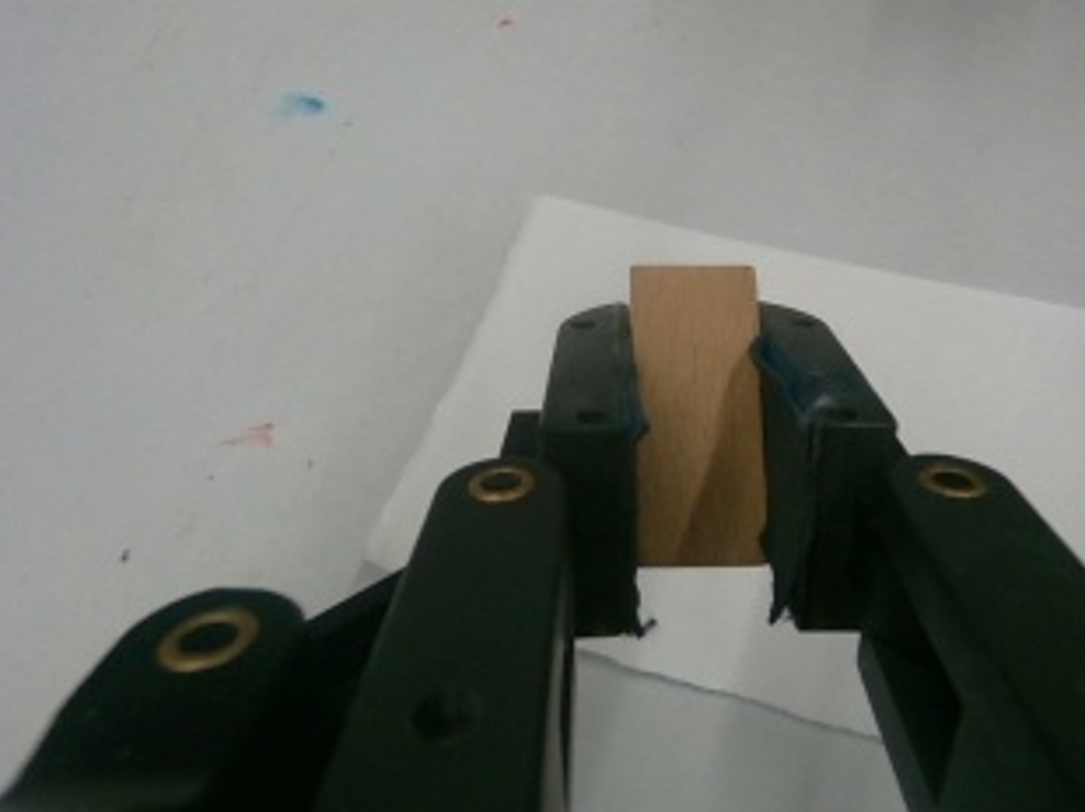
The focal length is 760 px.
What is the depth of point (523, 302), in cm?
18.2
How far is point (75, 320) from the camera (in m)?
0.184
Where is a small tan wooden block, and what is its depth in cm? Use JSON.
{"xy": [694, 316], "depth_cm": 10.3}
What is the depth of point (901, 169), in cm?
19.3
